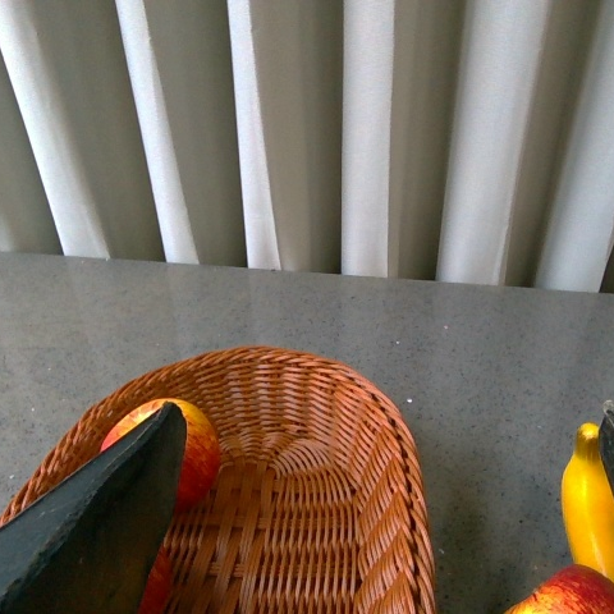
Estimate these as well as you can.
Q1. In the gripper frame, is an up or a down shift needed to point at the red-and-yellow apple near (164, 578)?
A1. Down

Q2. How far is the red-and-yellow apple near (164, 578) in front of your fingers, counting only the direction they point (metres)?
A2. ~0.093 metres

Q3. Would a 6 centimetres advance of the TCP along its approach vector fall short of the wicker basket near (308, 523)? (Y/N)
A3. Y

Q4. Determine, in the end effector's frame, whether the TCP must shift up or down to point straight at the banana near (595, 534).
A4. Down

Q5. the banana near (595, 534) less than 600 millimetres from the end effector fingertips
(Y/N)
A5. Y

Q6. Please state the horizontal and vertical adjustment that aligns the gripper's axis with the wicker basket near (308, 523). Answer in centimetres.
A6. Left 3.0 centimetres, down 21.9 centimetres

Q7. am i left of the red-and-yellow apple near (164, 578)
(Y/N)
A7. N

